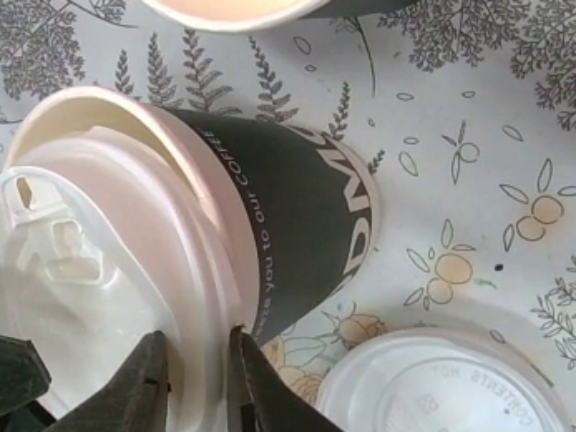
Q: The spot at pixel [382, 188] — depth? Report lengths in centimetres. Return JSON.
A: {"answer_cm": 24.9}
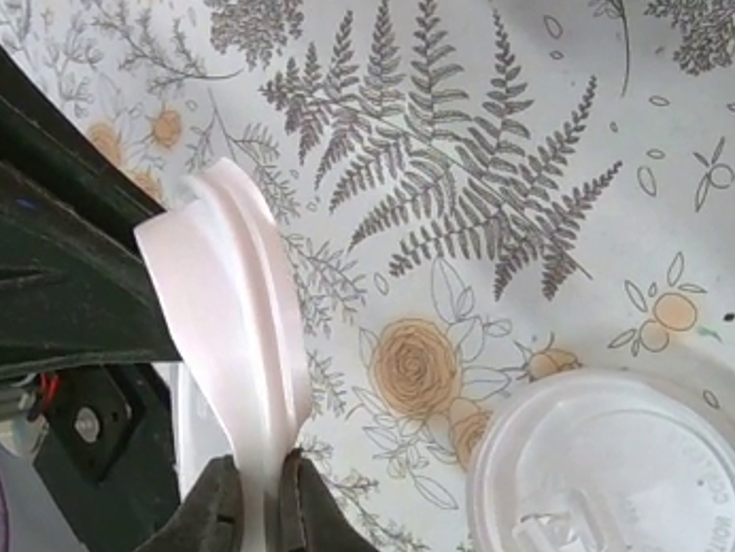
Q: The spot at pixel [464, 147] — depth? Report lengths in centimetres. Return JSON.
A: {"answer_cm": 30.9}
